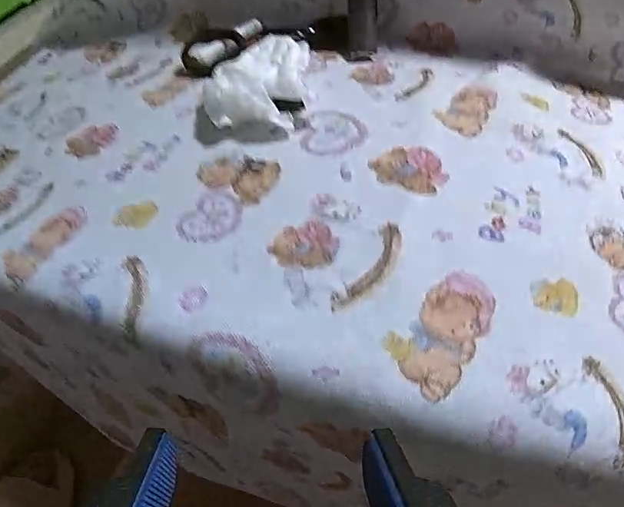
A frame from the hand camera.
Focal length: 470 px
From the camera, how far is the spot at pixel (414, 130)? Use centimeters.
21.5 cm
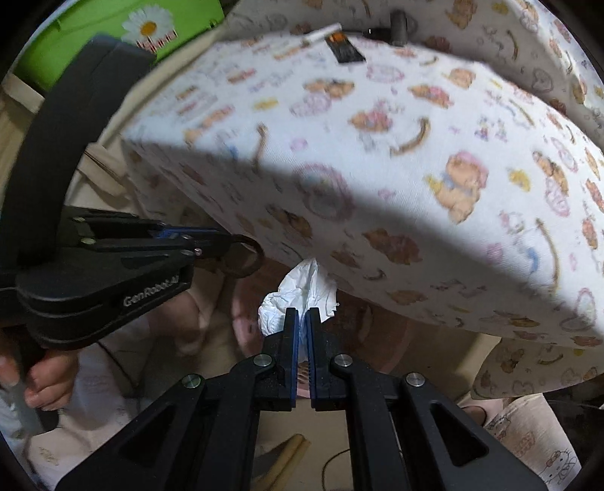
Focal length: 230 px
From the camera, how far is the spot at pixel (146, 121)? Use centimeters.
18.8 cm
